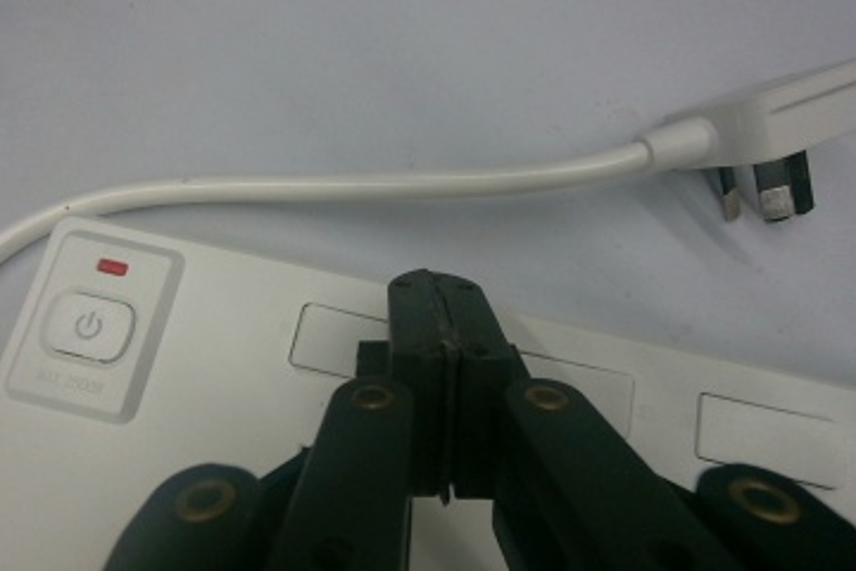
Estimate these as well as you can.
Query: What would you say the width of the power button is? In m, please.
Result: 0.014 m.
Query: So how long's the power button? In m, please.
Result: 0.019 m.
